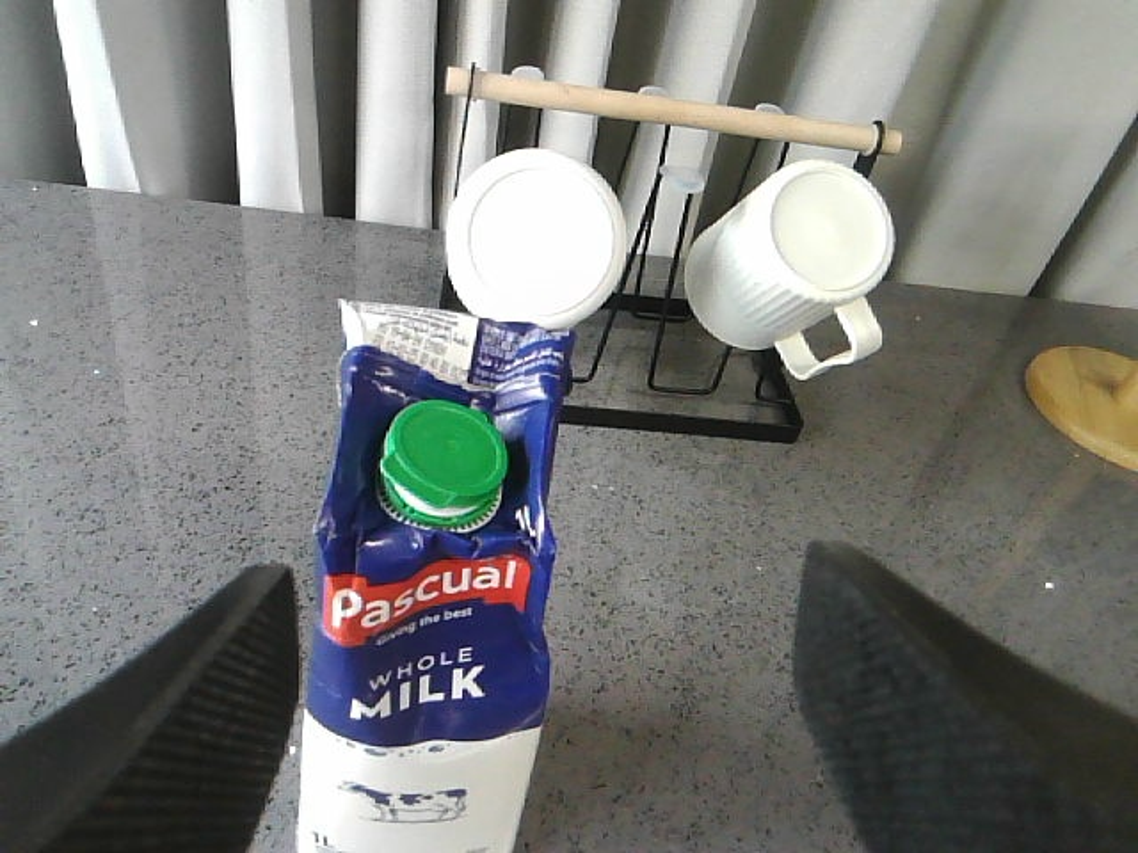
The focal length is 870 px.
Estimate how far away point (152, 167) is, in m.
0.616
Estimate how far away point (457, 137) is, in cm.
61.3
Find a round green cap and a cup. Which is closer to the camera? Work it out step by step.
Round green cap: pixel (445, 461), depth ≈ 20.9 cm
Cup: pixel (795, 256), depth ≈ 42.9 cm
Comparison: 20.9 < 42.9
Answer: round green cap
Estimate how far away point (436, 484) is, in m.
0.203
